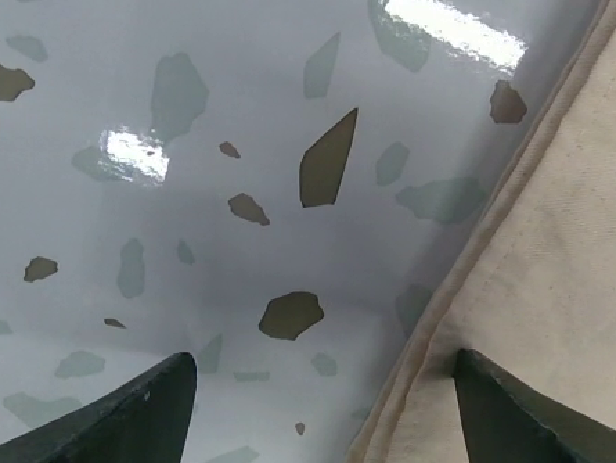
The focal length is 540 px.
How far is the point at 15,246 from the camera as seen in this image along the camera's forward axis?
0.478ft

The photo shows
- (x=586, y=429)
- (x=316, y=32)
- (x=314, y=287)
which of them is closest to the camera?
(x=586, y=429)

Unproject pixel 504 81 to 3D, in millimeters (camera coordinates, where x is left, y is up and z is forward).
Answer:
(-46, 35, 126)

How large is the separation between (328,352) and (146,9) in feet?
0.325

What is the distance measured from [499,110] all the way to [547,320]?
58 mm

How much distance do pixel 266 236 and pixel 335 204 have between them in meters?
0.020

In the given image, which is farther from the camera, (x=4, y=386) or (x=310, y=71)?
(x=4, y=386)

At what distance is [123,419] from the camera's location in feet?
0.330

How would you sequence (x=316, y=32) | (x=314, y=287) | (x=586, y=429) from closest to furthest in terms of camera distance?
(x=586, y=429), (x=316, y=32), (x=314, y=287)

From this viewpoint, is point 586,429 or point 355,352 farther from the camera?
point 355,352

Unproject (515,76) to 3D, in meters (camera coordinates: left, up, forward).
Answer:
(-0.049, 0.036, 0.125)

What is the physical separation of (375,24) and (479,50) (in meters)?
0.025

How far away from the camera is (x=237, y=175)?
0.137m

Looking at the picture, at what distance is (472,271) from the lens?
133 millimetres

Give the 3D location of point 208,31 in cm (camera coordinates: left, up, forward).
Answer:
(2.2, 4.4, 12.4)

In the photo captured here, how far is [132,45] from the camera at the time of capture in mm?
126

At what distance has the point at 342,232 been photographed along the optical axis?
0.465ft

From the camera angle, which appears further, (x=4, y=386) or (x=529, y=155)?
(x=4, y=386)

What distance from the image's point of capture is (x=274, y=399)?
0.164 metres

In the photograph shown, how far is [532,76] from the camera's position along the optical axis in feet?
0.410

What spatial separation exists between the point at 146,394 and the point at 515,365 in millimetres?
97

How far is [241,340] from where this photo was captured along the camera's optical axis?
15.6 centimetres

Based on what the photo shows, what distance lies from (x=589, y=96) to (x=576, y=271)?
0.044m
